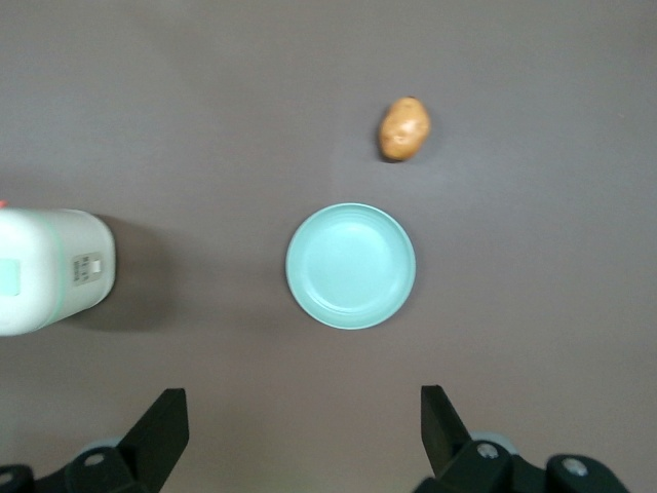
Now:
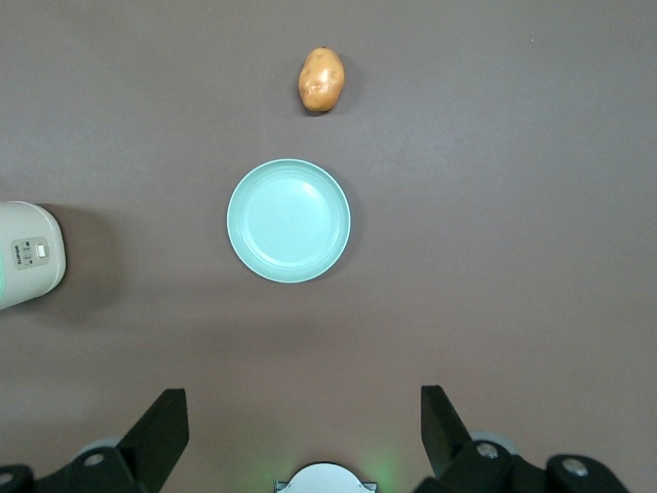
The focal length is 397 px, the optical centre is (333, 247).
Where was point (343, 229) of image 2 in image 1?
[403, 280]
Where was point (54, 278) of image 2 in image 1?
[103, 293]
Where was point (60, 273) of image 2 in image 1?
[108, 288]
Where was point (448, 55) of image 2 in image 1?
[532, 120]
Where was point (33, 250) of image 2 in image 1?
[90, 265]
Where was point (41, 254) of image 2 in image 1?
[96, 269]
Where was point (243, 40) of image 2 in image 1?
[328, 78]
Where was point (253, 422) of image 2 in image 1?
[281, 463]
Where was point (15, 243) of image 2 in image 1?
[76, 259]
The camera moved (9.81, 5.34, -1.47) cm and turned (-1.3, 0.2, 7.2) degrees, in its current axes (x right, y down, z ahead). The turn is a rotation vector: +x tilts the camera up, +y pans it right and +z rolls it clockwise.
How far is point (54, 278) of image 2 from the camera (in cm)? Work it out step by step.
In image 1: (103, 293)
Lens distortion: small
Corrected for the turn = (103, 293) rotated by (1.3, -0.2, -7.2) degrees = (109, 312)
Disparity in x = 109 - 54 = 55 px
Pixels from centre = 109 - 333 = -224 px
Depth = (focal length * move right - pixels from centre * move ahead) / disparity = (397 * 9.81 - (-224) * (-1.47)) / 55 = (3894.57 - 329.28) / 55 = 3565.29 / 55 = 64.8 cm
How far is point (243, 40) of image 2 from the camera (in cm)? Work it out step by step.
In image 1: (328, 78)
Lens distortion: small
Corrected for the turn = (328, 78) rotated by (1.3, -0.2, -7.2) degrees = (305, 69)
Disparity in x = 305 - 243 = 62 px
Pixels from centre = 305 - 333 = -28 px
Depth = (focal length * move right - pixels from centre * move ahead) / disparity = (397 * 9.81 - (-28) * (-1.47)) / 62 = (3894.57 - 41.16) / 62 = 3853.41 / 62 = 62.2 cm
